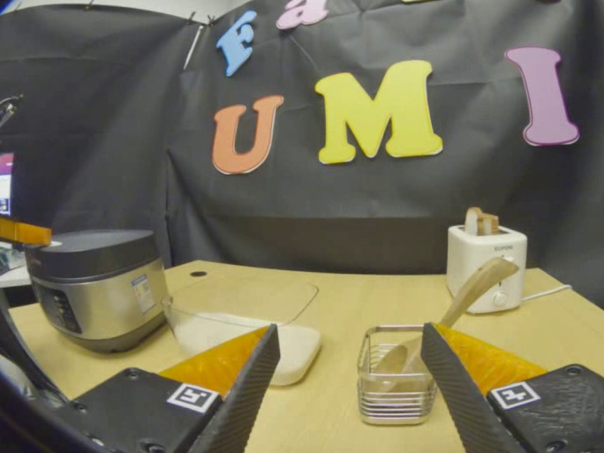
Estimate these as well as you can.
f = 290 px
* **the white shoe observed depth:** Can't see any white shoe.
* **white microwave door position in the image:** No white microwave door in view.
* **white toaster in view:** Yes.
